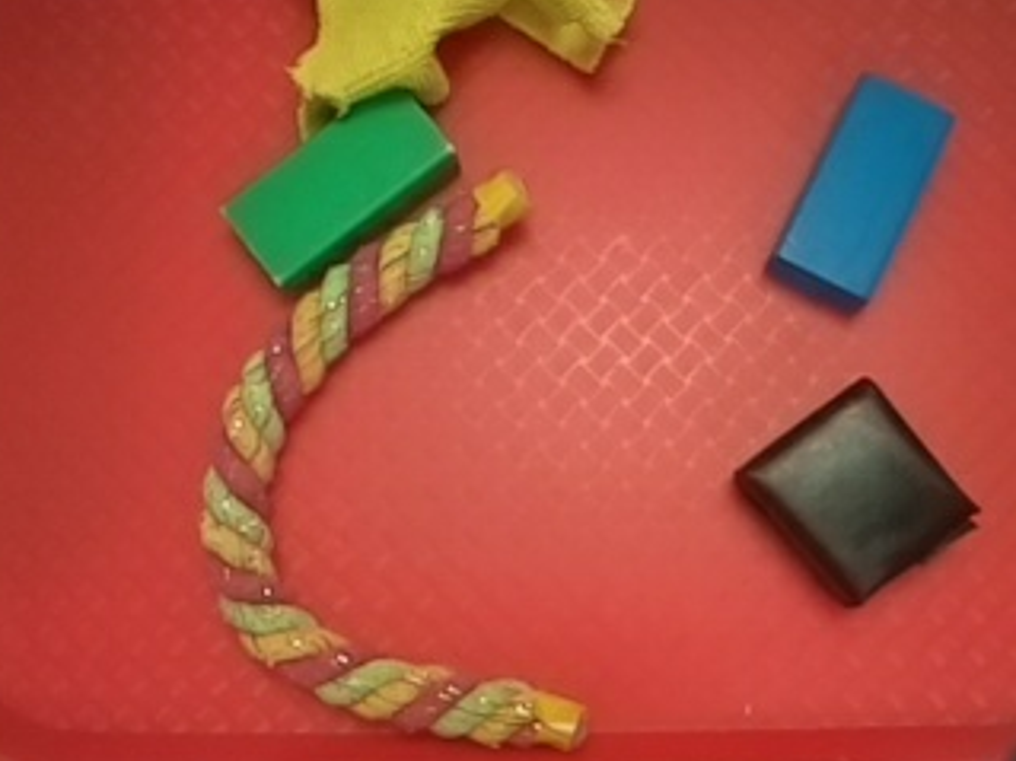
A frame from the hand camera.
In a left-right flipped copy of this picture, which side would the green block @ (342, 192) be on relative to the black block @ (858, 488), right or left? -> right
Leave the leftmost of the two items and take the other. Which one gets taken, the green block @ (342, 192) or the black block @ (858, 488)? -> the black block
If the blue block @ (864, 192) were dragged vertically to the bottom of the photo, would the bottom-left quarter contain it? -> no
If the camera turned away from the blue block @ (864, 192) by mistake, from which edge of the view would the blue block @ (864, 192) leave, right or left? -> right
